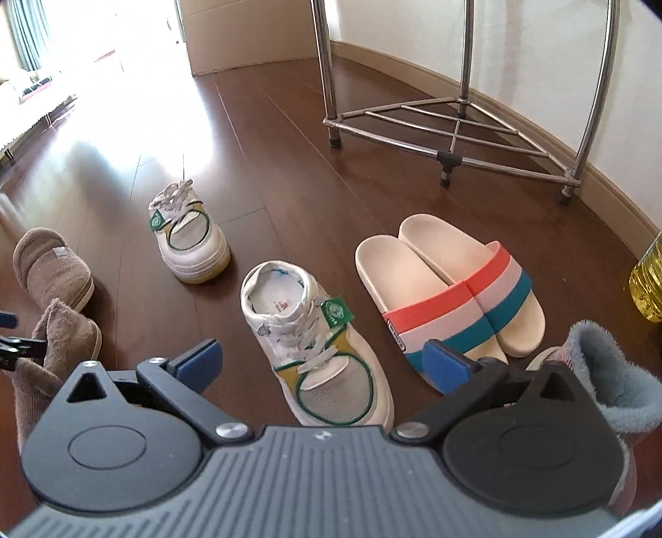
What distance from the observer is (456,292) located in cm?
31.1

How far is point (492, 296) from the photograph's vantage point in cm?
30.9

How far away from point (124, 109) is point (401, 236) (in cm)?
158.1

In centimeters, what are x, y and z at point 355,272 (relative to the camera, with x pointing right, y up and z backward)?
(3.6, 0.0, -41.0)

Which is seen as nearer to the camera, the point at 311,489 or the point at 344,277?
the point at 311,489

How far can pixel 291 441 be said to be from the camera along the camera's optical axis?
5.4cm

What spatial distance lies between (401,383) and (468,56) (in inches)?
27.73

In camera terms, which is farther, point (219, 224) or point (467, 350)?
point (219, 224)

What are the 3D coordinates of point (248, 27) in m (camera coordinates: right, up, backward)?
(-0.359, 1.106, -1.046)

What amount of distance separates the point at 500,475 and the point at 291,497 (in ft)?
0.119

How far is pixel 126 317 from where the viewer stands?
40.4 cm

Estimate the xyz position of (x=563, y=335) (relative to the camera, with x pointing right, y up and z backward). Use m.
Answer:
(0.308, -0.083, -0.313)

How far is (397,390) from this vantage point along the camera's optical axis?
0.310 meters

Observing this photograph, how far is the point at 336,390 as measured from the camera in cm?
25.5

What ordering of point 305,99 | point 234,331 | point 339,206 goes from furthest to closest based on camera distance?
point 305,99 > point 339,206 > point 234,331

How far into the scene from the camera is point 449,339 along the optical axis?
29.5cm

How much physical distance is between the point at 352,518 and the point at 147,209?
2.208 feet

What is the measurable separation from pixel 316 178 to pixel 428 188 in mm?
201

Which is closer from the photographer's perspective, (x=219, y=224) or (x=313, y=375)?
(x=313, y=375)

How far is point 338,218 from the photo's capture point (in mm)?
475

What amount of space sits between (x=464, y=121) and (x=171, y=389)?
2.344 ft

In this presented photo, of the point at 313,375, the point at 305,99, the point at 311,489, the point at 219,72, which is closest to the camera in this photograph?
the point at 311,489

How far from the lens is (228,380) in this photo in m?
0.335
